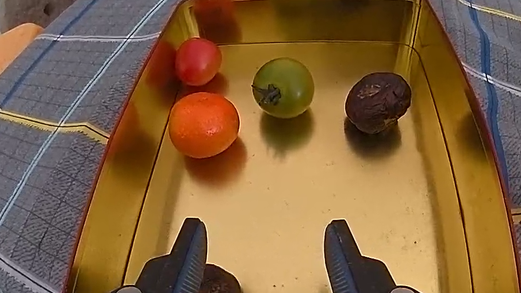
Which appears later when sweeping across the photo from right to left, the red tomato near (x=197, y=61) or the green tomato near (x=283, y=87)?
the red tomato
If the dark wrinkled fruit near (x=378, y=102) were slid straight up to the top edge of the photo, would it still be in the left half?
no
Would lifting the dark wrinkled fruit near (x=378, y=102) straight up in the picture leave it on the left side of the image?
no
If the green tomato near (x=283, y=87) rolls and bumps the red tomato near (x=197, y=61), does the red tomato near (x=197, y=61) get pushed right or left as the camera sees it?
left
